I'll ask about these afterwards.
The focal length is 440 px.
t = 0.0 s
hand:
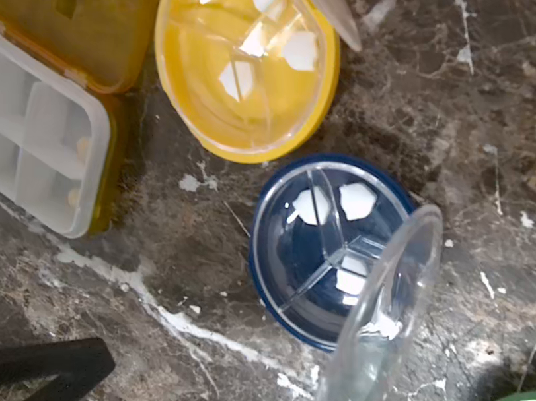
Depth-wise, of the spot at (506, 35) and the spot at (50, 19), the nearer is the spot at (506, 35).
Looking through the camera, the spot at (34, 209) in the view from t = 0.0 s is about 24.7cm away.
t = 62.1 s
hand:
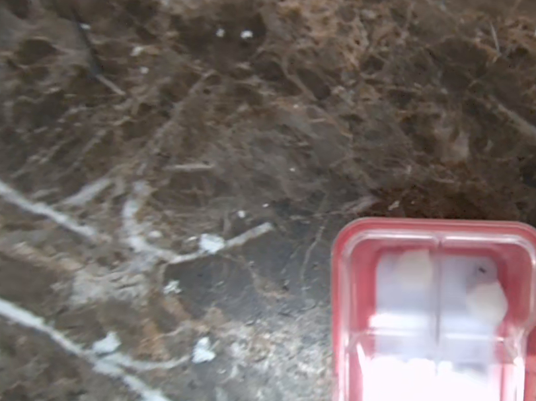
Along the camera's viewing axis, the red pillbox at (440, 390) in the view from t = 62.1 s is 13.5cm out.
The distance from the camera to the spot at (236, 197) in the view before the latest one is 20.5cm.
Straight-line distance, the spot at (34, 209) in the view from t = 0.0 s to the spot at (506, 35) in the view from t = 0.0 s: 22.3cm.
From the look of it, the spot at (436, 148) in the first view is 15.6cm from the camera.
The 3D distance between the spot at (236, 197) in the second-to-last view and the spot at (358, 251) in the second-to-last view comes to 6.2cm.
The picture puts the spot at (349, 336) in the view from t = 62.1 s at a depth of 14.2cm.
